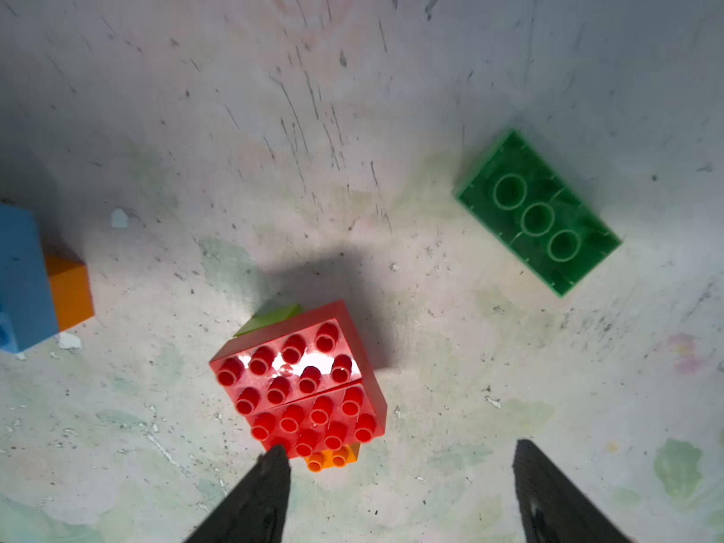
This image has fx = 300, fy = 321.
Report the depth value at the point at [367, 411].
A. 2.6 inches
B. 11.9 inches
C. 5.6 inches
C
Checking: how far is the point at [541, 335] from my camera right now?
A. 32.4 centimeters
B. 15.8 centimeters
B
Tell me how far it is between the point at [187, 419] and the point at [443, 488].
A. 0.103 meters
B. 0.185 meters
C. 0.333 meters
B
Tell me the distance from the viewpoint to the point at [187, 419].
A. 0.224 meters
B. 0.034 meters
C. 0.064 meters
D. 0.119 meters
A
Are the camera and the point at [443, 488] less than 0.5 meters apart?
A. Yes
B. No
A
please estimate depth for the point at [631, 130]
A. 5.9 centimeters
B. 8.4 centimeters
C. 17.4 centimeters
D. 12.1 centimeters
D
